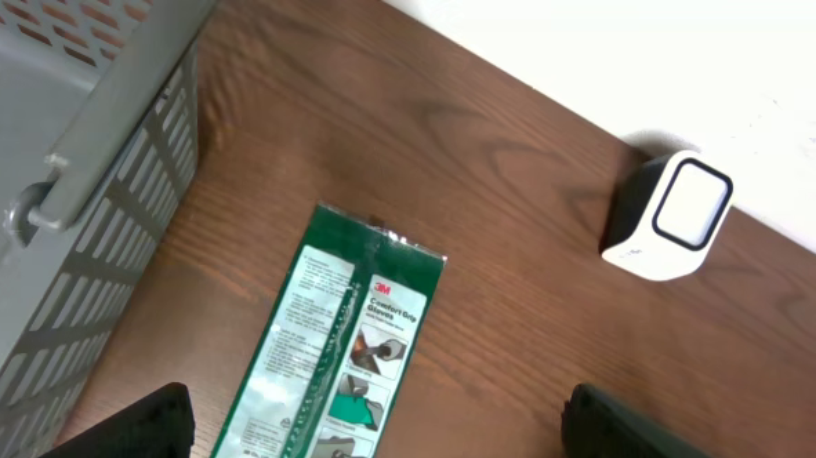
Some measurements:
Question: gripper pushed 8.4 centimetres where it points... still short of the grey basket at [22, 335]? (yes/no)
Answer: no

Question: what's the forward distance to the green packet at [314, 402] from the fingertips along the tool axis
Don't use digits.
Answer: twenty-two centimetres

